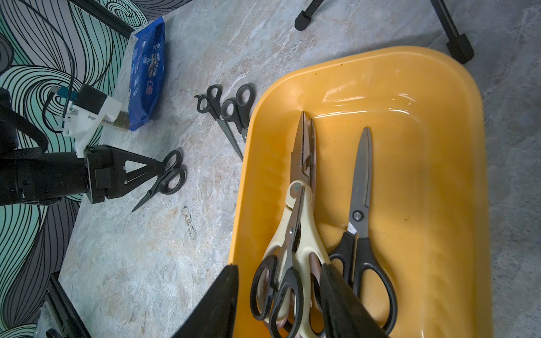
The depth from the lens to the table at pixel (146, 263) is 13.2 inches.
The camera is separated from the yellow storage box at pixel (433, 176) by 6.0 inches.
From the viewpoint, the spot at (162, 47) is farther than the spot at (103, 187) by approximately 5.6 inches.
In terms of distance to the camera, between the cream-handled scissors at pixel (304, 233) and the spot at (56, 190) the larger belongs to the spot at (56, 190).
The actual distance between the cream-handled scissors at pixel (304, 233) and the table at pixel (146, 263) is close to 12.7 inches.
